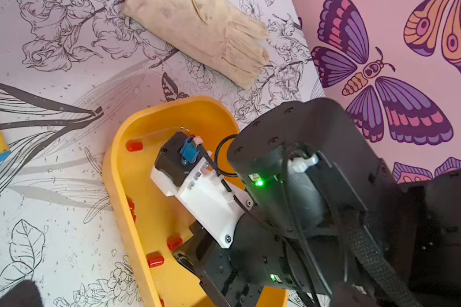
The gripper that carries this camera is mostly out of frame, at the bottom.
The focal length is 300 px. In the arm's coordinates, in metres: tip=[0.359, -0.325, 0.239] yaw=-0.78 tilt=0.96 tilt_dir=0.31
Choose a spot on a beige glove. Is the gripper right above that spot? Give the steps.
Beige glove: at (173, 0)
Spot straight below the gripper: (52, 263)
Gap right in the picture ~ 0.115 m
Gap up in the picture ~ 0.325 m
Picture right, in the arm's axes = (cos(yaw), sin(yaw)) = (cos(-0.78), sin(-0.78)) = (0.711, -0.703)
Picture up, in the arm's axes = (-sin(yaw), cos(yaw)) = (0.703, 0.711)
Move = gap right * picture right + gap up * picture up = 0.115 * (0.711, -0.703) + 0.325 * (0.703, 0.711) = (0.310, 0.150) m
New position = tip + move = (0.359, -0.325) + (0.310, 0.150) = (0.669, -0.175) m
Distance to move = sqrt(0.310**2 + 0.150**2) = 0.344 m
Lined up (within 0.02 m)? 0.344 >= 0.02, so no
